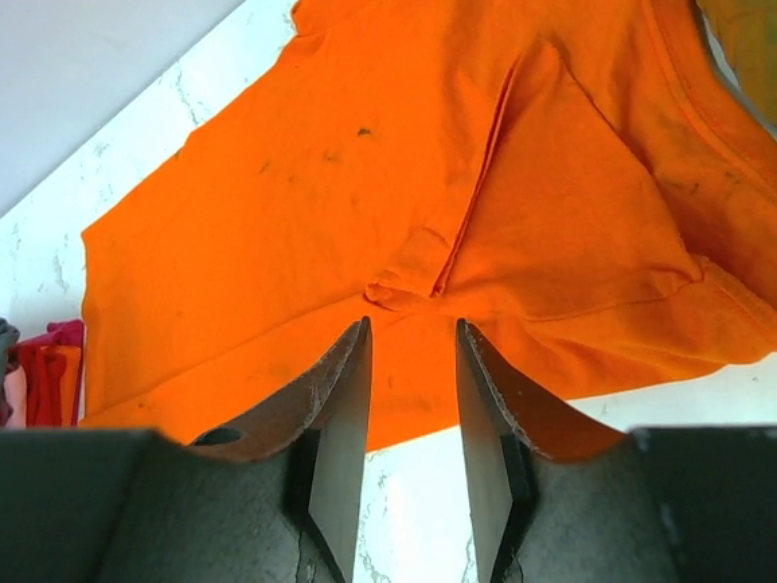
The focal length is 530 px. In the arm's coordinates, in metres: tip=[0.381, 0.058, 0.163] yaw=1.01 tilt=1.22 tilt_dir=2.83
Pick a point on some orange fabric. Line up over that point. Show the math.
Orange fabric: pixel (495, 136)
Going straight down, the gripper lands at: (571, 366)
Gap right in the picture ≈ -0.027 m
Gap up in the picture ≈ 0.128 m
Picture right, in the arm's axes = (cos(yaw), sin(yaw)) = (cos(1.01), sin(1.01)) = (0.532, 0.847)
Picture up, in the arm's axes = (-sin(yaw), cos(yaw)) = (-0.847, 0.532)
Move = gap right × picture right + gap up × picture up = -0.027 × (0.532, 0.847) + 0.128 × (-0.847, 0.532) = (-0.123, 0.045) m
Target = tip + move = (0.381, 0.058) + (-0.123, 0.045) = (0.258, 0.103) m
Distance to move = √((-0.123)² + 0.045²) = 0.131 m
Lined up before moving (within 0.02 m)? 0.131 ≥ 0.02, so no
